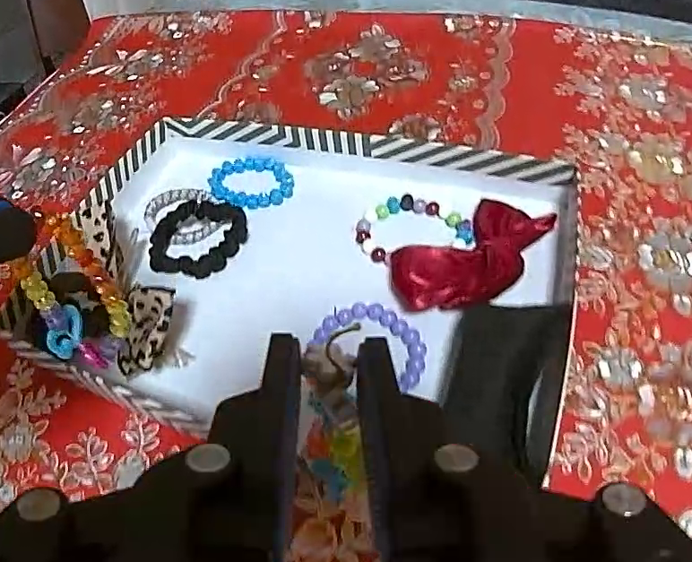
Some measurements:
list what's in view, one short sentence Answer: A striped-edge tray of beaded bracelets, a black scrunchie-like band, a dark red bow and a leopard-print bow sits on a red patterned cloth, with black gripper jaws in front.
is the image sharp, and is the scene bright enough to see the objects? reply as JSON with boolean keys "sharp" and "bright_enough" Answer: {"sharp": false, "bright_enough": true}
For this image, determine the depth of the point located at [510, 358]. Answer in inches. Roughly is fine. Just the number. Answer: 10
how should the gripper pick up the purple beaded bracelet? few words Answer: pinch the beads gently
